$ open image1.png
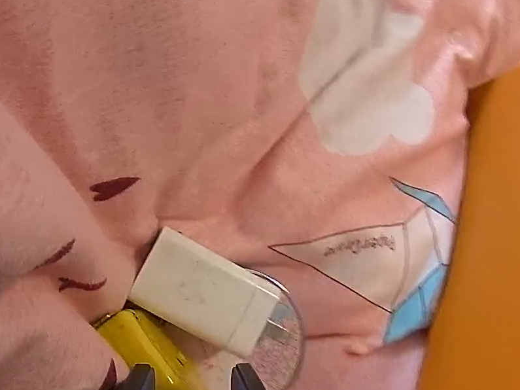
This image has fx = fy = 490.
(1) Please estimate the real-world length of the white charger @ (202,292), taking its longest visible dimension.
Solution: approx. 5.6 centimeters
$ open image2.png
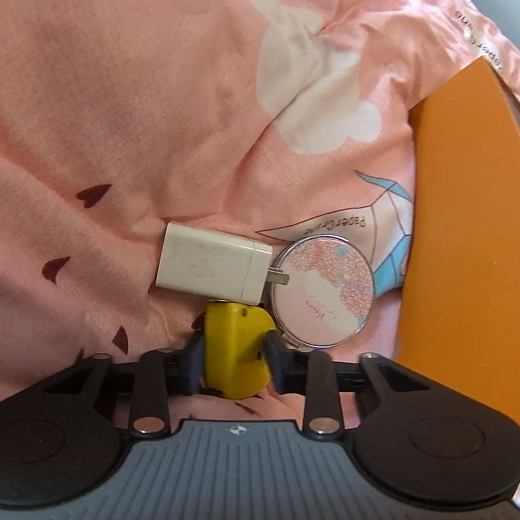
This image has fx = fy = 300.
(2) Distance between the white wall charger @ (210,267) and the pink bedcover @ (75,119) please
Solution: approx. 9.3 centimeters
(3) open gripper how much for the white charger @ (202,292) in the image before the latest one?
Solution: approx. 3.3 centimeters
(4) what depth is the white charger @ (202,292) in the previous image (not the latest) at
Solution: approx. 19.3 centimeters
